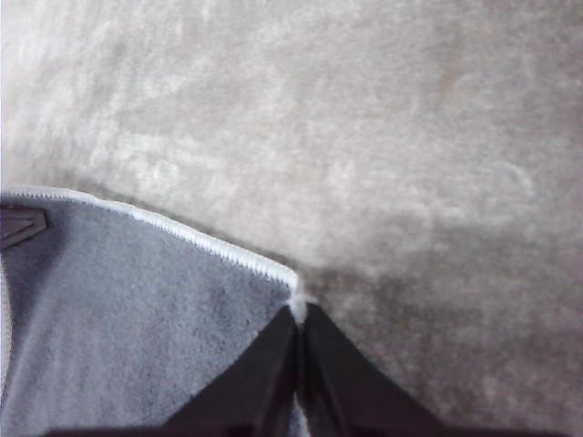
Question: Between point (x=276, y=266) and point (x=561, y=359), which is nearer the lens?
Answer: point (x=561, y=359)

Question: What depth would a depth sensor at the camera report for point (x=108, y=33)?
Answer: about 26.7 cm

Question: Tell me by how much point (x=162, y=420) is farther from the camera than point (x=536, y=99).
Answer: about 5.7 cm

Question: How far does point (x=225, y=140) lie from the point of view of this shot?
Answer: about 17.0 cm

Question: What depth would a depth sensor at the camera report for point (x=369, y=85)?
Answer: about 12.9 cm

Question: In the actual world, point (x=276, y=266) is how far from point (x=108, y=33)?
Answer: about 22.1 cm

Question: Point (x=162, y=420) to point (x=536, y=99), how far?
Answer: about 16.0 cm

